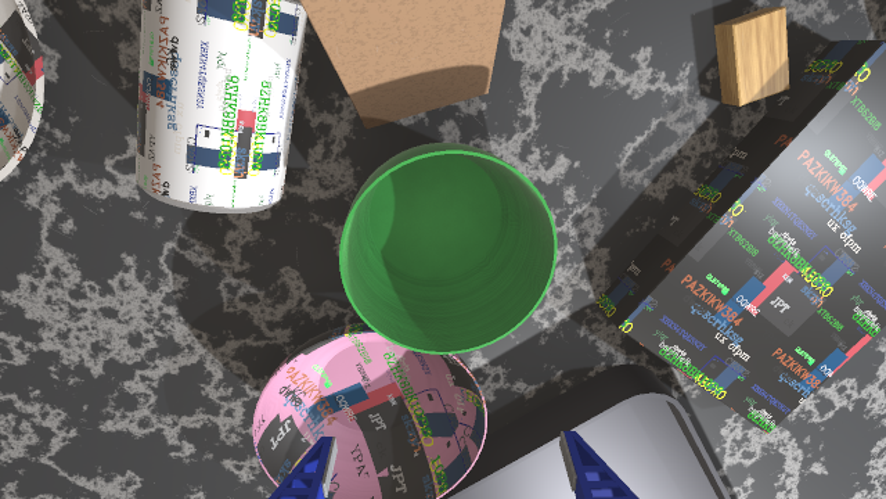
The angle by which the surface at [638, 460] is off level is 0 deg.
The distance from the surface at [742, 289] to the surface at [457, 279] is 8 inches.
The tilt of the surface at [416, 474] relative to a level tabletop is 57 deg.
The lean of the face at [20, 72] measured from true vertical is 66 deg.
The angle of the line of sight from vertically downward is 23 deg.
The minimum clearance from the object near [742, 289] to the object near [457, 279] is 3 inches.
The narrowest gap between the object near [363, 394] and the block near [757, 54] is 9 inches.
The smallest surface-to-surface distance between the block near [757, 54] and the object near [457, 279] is 6 inches.
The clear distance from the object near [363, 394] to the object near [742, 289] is 4 inches.
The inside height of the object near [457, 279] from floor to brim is 3 inches.
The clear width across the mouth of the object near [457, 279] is 4 inches.
